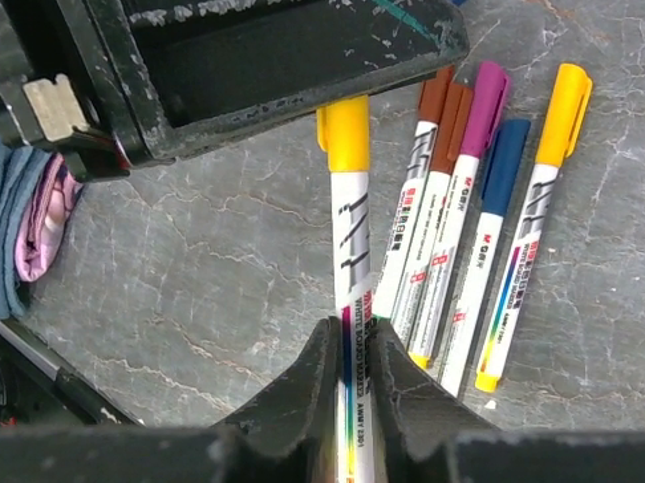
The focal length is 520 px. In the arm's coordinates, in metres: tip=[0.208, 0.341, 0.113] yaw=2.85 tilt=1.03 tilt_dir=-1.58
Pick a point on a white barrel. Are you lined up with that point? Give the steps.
White barrel: pixel (352, 262)
Going straight down, the gripper lands at: (355, 336)
Error right in the image ~ 0.007 m
Error up in the image ~ 0.020 m
Image right, in the arm's axes = (cos(yaw), sin(yaw)) = (cos(2.85), sin(2.85)) = (-0.958, 0.287)
Image up, in the arm's axes = (-sin(yaw), cos(yaw)) = (-0.287, -0.958)
Move = error right * image right + error up * image up = 0.007 * (-0.958, 0.287) + 0.020 * (-0.287, -0.958) = (-0.012, -0.017) m
Goal = tip + move = (0.208, 0.341) + (-0.012, -0.017) = (0.196, 0.324) m
Length of the move = sqrt((-0.012)**2 + (-0.017)**2) = 0.021 m
Lined up (within 0.02 m)? 0.021 >= 0.02, so no
